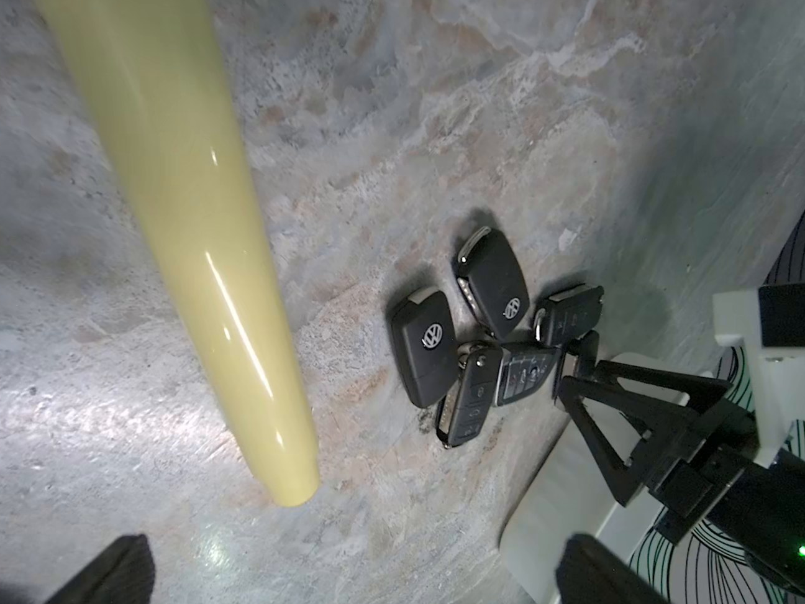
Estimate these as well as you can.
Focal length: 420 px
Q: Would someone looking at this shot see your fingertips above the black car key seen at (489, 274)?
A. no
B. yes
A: A
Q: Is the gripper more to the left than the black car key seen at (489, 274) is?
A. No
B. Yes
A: B
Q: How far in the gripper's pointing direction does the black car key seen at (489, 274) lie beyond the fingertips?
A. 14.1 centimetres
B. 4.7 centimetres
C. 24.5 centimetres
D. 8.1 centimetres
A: A
